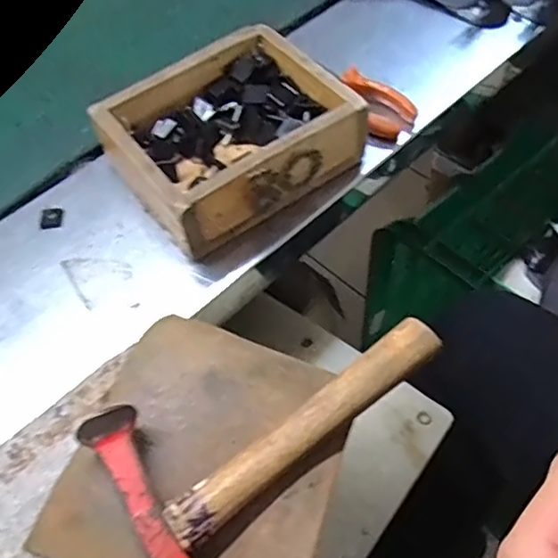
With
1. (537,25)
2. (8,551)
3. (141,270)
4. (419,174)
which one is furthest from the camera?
(419,174)

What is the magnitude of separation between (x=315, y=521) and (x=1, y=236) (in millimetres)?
351

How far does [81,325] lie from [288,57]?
288 mm

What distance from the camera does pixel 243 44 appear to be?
52.6cm

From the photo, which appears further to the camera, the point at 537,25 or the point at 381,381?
the point at 537,25

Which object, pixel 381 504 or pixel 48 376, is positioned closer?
pixel 48 376

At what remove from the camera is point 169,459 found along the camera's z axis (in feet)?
1.13

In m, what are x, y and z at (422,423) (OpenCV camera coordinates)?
(0.122, 0.124, 0.501)

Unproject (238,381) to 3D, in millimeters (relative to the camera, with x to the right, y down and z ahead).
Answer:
(-26, 65, 375)

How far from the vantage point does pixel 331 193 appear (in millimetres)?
522

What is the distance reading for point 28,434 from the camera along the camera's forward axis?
362 mm

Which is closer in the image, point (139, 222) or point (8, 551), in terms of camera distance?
point (8, 551)

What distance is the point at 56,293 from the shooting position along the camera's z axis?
459mm

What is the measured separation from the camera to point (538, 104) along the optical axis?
834 millimetres

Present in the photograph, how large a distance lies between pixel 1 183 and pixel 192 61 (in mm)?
226

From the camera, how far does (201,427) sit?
1.162ft

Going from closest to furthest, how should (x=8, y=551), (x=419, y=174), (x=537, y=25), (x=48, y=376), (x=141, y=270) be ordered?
(x=8, y=551) < (x=48, y=376) < (x=141, y=270) < (x=537, y=25) < (x=419, y=174)

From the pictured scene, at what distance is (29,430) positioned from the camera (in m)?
0.36

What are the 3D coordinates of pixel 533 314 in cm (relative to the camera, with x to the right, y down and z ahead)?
(25.3, 3.5, 58.4)

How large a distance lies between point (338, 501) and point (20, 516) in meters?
0.24

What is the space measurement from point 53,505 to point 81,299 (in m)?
0.17

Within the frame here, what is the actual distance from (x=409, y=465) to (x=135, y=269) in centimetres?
27.3

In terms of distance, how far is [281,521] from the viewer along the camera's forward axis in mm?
324
